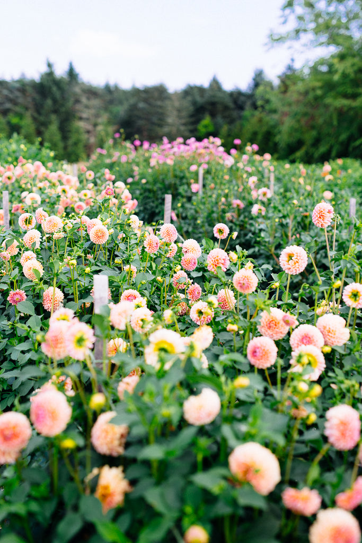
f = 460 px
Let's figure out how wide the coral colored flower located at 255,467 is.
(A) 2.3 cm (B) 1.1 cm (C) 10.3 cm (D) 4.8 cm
(C)
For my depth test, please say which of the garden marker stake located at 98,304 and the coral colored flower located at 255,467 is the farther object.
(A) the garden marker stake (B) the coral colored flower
(A)
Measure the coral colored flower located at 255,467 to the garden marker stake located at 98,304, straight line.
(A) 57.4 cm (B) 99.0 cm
(A)
